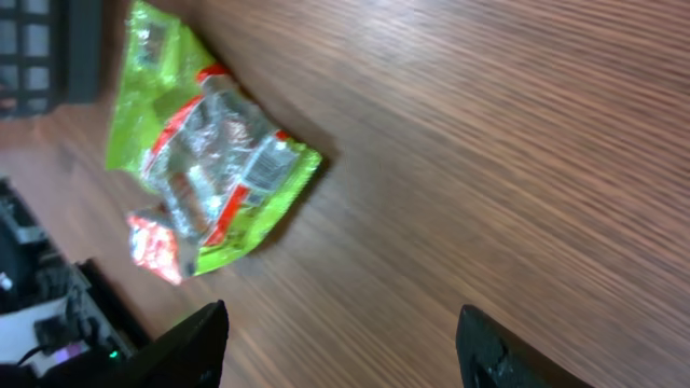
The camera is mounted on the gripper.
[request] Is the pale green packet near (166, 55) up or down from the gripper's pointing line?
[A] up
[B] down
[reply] A
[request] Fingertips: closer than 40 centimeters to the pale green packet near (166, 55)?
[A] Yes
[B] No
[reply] A
